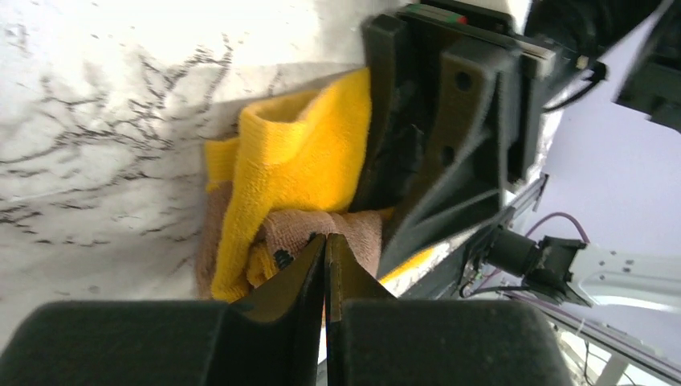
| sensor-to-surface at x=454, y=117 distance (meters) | 0.140 |
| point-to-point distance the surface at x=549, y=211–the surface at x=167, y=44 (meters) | 0.841 |
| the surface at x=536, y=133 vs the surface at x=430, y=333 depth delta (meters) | 0.127 |
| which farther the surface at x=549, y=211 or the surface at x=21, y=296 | surface at x=549, y=211 |
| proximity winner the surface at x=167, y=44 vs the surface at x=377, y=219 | surface at x=167, y=44 |
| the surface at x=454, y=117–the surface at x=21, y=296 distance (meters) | 0.157 |
